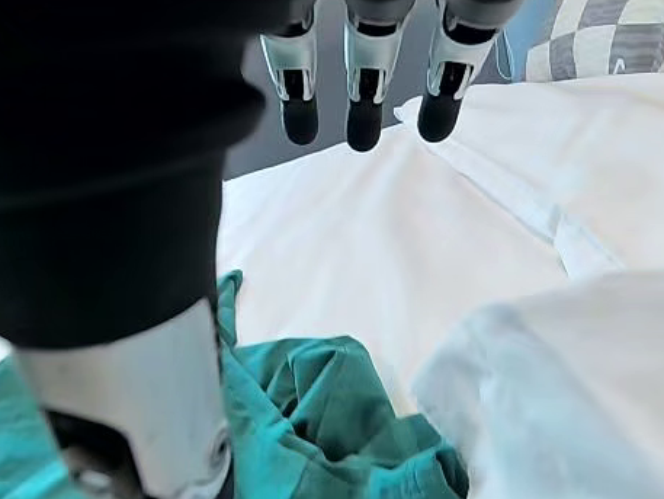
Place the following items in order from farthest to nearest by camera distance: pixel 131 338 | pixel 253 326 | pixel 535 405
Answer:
pixel 253 326 → pixel 535 405 → pixel 131 338

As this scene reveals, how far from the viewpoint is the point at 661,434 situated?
147mm

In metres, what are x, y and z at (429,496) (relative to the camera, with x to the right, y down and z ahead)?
(0.039, 0.099, 0.177)

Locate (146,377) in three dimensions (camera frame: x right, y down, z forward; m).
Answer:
(-0.026, 0.018, 0.063)

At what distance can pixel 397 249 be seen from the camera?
0.392m

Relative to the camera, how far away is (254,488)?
20.2 centimetres

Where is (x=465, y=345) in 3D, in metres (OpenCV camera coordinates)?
(0.060, 0.043, 0.198)

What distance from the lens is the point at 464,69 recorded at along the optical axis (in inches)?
6.09

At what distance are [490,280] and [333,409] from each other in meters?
0.156

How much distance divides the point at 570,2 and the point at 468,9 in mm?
668

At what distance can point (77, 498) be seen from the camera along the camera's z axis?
25.5cm

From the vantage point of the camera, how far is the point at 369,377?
0.806 feet

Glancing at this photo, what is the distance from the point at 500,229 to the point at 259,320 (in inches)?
8.58

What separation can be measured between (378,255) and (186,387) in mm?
333

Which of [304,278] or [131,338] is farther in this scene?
[304,278]

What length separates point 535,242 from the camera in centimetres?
33.3

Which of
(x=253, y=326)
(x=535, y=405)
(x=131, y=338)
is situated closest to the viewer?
(x=131, y=338)

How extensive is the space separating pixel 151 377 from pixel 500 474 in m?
0.156

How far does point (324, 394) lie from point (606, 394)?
129 millimetres

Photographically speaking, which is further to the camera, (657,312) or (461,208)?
(461,208)

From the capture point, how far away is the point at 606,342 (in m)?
0.179

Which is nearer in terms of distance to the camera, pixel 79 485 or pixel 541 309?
pixel 79 485

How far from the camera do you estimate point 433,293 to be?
32.6cm
